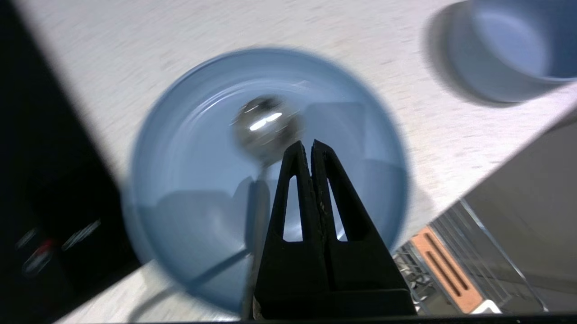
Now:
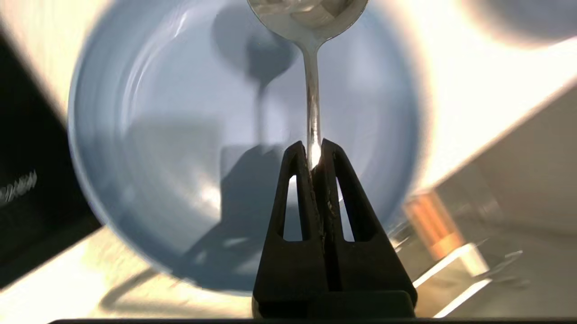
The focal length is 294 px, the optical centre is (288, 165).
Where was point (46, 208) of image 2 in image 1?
[104, 245]
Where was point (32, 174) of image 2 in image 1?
[97, 221]
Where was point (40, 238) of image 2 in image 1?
[97, 271]
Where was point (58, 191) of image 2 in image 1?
[115, 232]
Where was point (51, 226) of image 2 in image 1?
[106, 261]
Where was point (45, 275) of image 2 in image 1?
[97, 304]
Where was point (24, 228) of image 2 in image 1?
[86, 262]
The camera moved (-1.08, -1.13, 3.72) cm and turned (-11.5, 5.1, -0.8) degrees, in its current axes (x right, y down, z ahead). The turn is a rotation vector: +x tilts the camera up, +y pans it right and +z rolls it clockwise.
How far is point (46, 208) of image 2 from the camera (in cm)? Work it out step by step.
Match in image 1: (104, 245)
Lens distortion: small
Without the rotation = (104, 245) rotated by (11.5, -5.1, 0.8) degrees = (72, 184)
Parallax in x = 72 - 46 = 26 px
Pixels from centre = 72 - 288 = -216 px
Depth = (focal length × move right - pixels from centre × move ahead) / parallax = (294 × (-1.08) - (-216) × 3.72) / 26 = (-317.52 - (-803.52)) / 26 = 486 / 26 = 18.7 cm
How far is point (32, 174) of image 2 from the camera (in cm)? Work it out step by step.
Match in image 1: (97, 221)
Lens distortion: small
Without the rotation = (97, 221) rotated by (11.5, -5.1, 0.8) degrees = (61, 160)
Parallax in x = 61 - 32 = 29 px
Pixels from centre = 61 - 288 = -227 px
Depth = (focal length × move right - pixels from centre × move ahead) / parallax = (294 × (-1.08) - (-227) × 3.72) / 29 = (-317.52 - (-844.44)) / 29 = 526.92 / 29 = 18.2 cm
